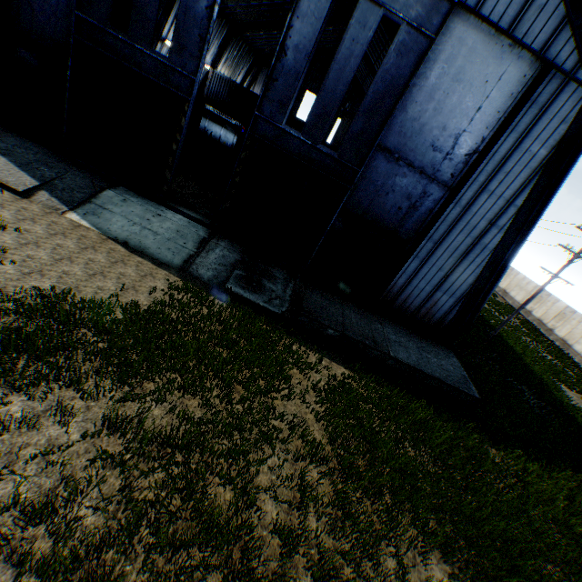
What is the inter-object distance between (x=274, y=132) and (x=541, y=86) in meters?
9.25

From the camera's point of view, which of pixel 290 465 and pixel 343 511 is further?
pixel 290 465

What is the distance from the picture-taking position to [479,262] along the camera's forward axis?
41.9 ft

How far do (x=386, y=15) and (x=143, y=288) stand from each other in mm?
11656

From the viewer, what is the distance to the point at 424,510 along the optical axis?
23.5 ft

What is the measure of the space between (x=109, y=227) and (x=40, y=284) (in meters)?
3.86

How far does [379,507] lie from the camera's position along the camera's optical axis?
679 centimetres

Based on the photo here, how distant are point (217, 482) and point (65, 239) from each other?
28.5ft

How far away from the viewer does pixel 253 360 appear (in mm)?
8461

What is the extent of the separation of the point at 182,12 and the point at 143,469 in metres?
13.5

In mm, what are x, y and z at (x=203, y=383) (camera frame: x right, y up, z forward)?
(-2097, -2205, 6953)

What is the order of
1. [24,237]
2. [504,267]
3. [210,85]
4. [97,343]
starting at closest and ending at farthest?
1. [97,343]
2. [24,237]
3. [504,267]
4. [210,85]

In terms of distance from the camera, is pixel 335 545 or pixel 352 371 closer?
pixel 335 545

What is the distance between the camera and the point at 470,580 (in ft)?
20.2

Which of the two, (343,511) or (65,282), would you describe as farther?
(65,282)

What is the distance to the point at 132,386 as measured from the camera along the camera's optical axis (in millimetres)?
6438

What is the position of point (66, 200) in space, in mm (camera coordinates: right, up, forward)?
(-8251, 3330, 10711)

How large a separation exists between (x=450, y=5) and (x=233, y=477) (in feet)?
47.1

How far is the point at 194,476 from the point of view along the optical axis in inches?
219

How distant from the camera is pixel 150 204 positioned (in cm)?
1248

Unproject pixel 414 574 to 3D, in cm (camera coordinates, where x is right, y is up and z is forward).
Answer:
(253, -581, 596)

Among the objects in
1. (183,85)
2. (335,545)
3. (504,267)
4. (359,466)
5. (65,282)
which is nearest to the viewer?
(335,545)

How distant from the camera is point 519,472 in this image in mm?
10273
